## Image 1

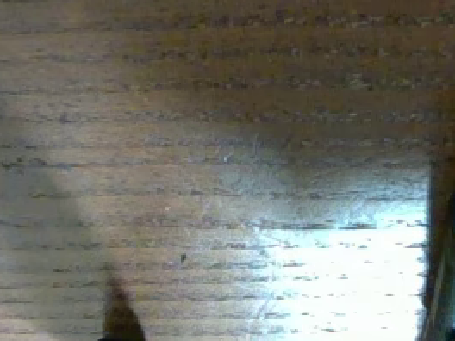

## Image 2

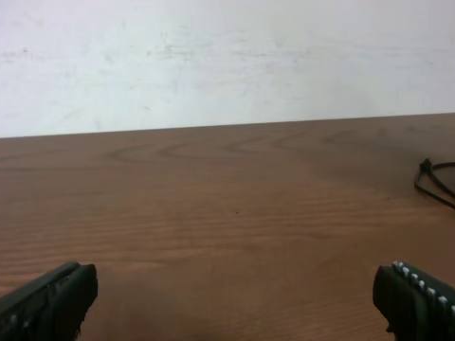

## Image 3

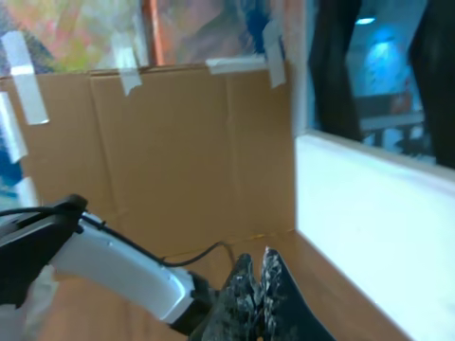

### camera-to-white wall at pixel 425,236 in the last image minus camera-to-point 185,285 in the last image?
Around 5.6 inches, I think.

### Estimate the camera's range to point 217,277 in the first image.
Point 217,277 in the first image sits about 3.5 inches away.

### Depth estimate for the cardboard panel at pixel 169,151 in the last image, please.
That's 38.5 inches.

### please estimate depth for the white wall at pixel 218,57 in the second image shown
Close to 21.8 inches.

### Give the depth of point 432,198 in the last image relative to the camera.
I'd say 21.1 inches.

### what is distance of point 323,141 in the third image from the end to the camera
Its depth is about 2.9 inches.

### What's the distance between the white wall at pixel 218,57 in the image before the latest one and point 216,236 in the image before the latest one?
Looks like 13.5 inches.

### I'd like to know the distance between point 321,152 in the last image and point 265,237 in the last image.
Roughly 15.5 inches.

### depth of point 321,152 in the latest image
35.7 inches.

